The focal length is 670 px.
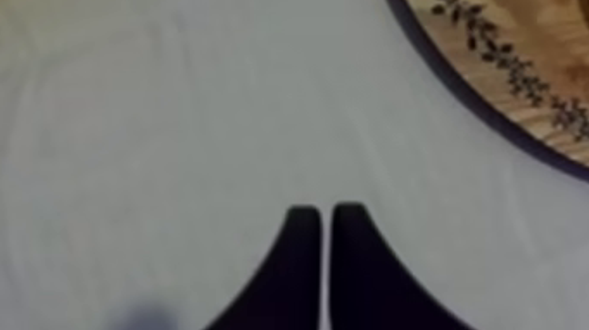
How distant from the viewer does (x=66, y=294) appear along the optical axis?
0.959 ft

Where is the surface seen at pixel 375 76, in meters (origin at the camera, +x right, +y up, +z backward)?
(0.040, 0.044, -0.331)

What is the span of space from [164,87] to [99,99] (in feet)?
0.110

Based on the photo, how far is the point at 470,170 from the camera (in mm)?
319

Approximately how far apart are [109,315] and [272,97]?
0.425ft

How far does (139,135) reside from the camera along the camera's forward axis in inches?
12.43

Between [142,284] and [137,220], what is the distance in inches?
1.18

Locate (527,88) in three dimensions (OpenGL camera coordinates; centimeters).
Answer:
(11.7, 3.7, -32.2)

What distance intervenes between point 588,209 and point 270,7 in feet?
0.637

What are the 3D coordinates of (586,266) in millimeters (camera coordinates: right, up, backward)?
(144, -53, -308)

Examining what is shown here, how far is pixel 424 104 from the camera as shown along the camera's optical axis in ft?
1.075

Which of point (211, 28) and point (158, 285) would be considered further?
point (211, 28)

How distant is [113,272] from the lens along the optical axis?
0.973ft

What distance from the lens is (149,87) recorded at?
12.73 inches

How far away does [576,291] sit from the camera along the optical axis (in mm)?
304

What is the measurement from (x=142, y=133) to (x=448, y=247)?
15.5 cm

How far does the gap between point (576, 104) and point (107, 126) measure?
0.236 m

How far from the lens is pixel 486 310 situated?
0.986 feet

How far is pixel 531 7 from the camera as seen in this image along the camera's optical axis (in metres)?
0.346
